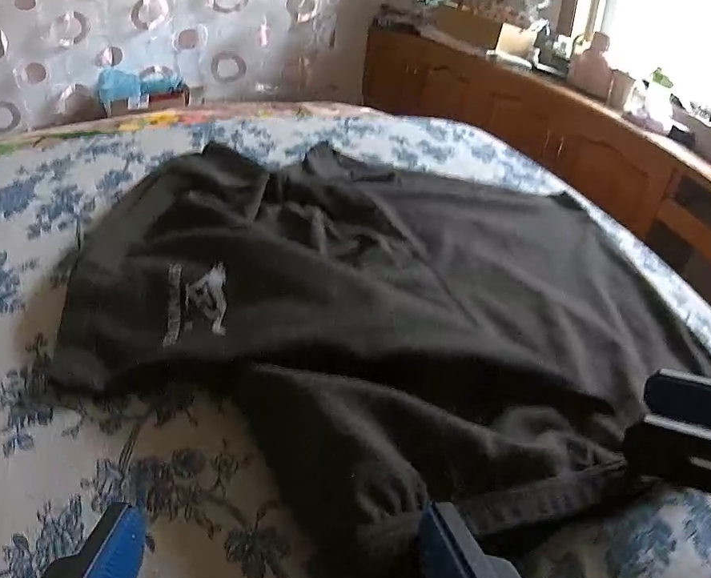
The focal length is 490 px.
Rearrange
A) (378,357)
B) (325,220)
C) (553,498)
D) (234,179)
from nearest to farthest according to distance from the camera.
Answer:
(553,498), (378,357), (325,220), (234,179)

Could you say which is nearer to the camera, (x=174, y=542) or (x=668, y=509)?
(x=174, y=542)

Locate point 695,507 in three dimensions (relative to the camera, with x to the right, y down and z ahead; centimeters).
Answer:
(15.3, 8.3, 16.3)

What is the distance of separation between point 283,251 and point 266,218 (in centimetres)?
4.1

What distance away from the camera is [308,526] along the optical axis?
132 mm

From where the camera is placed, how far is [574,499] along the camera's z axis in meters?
0.144

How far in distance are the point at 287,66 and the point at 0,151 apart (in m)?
1.345

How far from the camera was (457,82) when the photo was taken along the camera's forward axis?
68.36 inches

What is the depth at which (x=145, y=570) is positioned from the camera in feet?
0.364

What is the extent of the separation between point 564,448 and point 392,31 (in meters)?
2.152

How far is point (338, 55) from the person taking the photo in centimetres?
206.1

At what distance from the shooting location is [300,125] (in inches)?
17.16

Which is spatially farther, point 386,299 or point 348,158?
point 348,158

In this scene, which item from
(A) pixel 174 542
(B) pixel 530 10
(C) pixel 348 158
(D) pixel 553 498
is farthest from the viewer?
(B) pixel 530 10

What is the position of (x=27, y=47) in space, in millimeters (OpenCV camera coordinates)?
(-1149, -994, 1406)

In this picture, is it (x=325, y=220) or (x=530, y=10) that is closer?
(x=325, y=220)

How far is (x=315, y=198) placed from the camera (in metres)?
0.269

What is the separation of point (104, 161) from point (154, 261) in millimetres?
179

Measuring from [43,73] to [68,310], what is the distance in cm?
189.5

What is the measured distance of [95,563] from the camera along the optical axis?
7.2 centimetres

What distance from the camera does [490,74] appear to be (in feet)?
5.259

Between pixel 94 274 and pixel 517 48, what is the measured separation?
1883mm

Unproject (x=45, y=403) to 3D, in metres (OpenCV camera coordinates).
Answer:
(-0.111, 0.038, 0.150)
